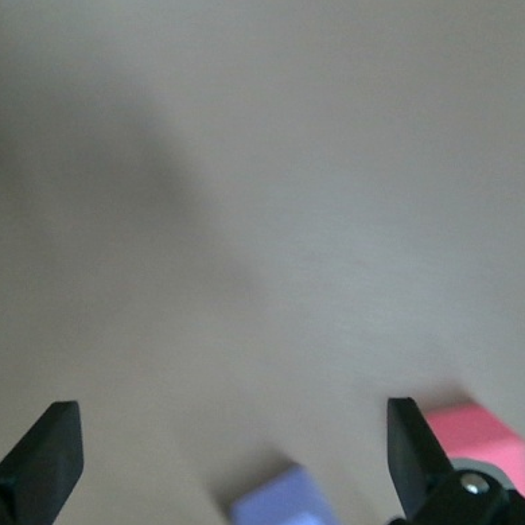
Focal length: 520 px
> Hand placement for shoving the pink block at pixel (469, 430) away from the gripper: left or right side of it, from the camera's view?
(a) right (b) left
b
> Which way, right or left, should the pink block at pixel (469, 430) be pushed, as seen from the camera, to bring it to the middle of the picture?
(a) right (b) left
b
